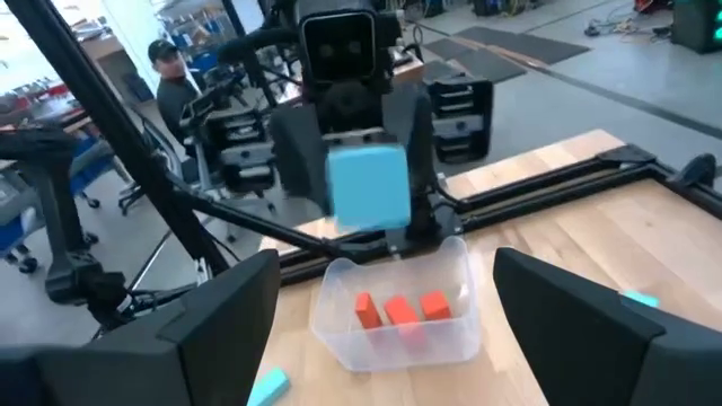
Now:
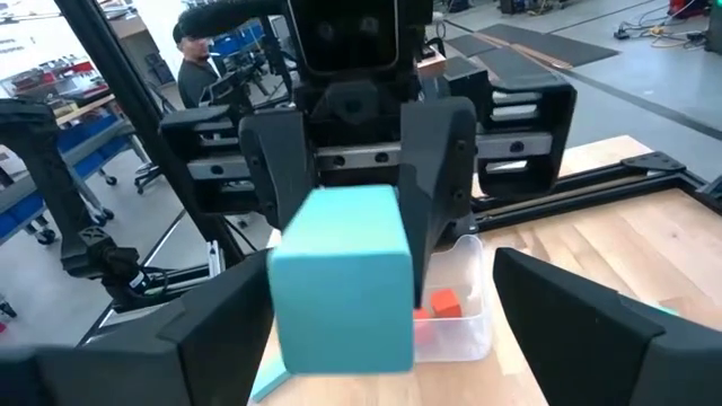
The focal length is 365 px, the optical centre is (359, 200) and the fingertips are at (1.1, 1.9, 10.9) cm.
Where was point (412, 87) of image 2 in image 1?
[385, 87]
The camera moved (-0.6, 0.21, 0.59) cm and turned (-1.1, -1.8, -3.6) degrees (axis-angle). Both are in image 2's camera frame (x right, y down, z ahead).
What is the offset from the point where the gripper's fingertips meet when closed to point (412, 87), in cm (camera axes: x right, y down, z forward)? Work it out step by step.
Same point in image 1: (385, 87)
Lens distortion: small
Corrected for the turn = (385, 87) rotated by (1.1, 1.8, 3.6) degrees = (404, 81)
Parallax in x = 404 - 412 = -8 px, too small to triangulate
Depth ≈ 17.5 cm
Right of the camera = (x - centre x) · depth / focal length = (412 - 359) · 17.5 / 365 = 2.5 cm
Down from the camera = (y - centre y) · depth / focal length = (87 - 200) · 17.5 / 365 = -5.4 cm
Offset = (right, down, depth) - fingertips = (2.5, -5.4, 17.5) - (1.1, 1.9, 10.9) = (1.4, -7.3, 6.6) cm
If I closed now, would that point be between the fingertips? no
